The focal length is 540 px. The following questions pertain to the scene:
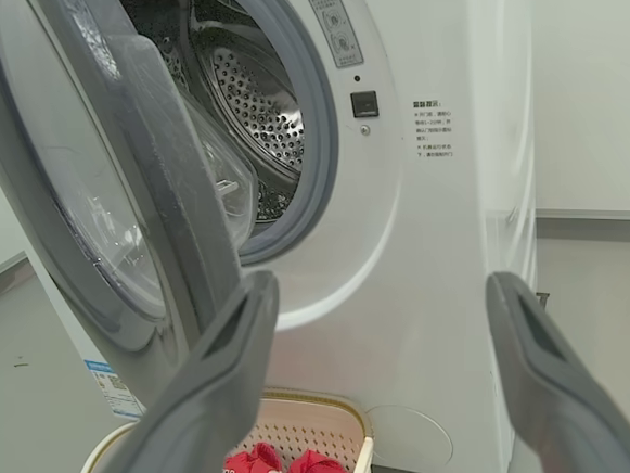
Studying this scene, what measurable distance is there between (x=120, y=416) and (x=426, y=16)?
2.337 ft

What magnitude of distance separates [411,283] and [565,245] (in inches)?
26.01

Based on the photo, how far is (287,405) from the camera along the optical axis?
590mm

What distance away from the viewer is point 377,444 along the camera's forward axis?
0.58 m

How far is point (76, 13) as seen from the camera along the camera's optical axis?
0.697ft

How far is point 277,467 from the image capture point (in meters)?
0.60

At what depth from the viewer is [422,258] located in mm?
436

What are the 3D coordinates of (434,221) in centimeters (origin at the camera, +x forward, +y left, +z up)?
(41.5, -9.2, 1.2)

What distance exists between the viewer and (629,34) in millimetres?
745

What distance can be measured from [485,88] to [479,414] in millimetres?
305

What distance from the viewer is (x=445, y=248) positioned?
1.388 feet

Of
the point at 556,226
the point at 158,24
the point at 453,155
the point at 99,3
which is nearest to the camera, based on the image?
the point at 99,3

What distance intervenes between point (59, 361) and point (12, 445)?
199mm

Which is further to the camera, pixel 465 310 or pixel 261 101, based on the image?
pixel 261 101

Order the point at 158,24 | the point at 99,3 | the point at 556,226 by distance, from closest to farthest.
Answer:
1. the point at 99,3
2. the point at 158,24
3. the point at 556,226

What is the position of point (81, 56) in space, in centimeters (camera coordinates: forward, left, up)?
(21.5, 9.1, 7.0)

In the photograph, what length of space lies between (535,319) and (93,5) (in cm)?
21.0

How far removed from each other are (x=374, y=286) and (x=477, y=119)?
0.575ft

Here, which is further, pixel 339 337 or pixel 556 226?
pixel 556 226

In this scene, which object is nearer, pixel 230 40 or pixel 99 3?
pixel 99 3

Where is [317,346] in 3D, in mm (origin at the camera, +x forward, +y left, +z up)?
(541, -1, -110)

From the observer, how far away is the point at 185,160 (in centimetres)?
24.5

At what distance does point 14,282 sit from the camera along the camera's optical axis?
138.3 centimetres
